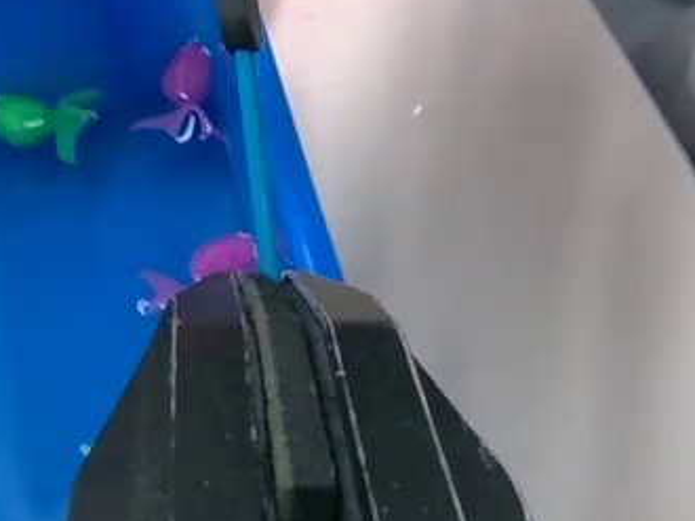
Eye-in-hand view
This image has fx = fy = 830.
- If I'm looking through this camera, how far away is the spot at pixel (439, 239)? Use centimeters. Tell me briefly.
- The estimated depth of the spot at pixel (439, 239) from the camera is 28.7 centimetres.
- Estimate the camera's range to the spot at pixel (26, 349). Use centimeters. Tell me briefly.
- The range from the camera to the spot at pixel (26, 349) is 24.8 centimetres.
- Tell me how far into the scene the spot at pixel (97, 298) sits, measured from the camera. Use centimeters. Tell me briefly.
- The distance between the lens and the spot at pixel (97, 298) is 25.6 centimetres.
